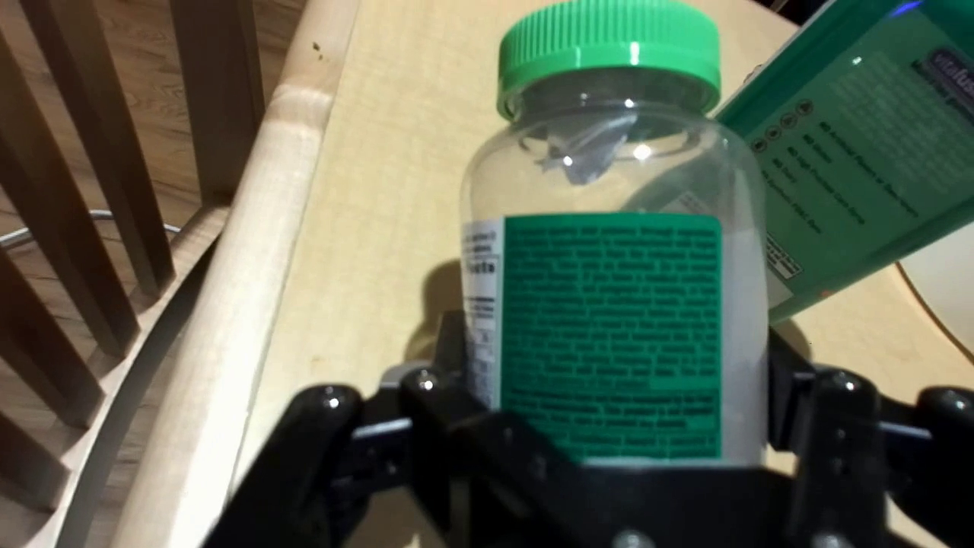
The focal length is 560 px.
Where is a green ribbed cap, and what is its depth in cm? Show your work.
Pixel: (580, 35)
Opposite edges: (499, 61), (718, 51)
Apparent size = sqrt((718 - 499)^2 + (61 - 51)^2) = 219 px
Actual size ≈ 5.1 cm
Depth = focal length * actual size / apparent size = 560 * 5.1 / 219 = 13.0 cm
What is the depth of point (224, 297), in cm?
19.4
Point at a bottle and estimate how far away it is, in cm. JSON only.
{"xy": [613, 200], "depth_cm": 11.1}
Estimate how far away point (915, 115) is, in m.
0.177
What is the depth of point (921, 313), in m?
0.402
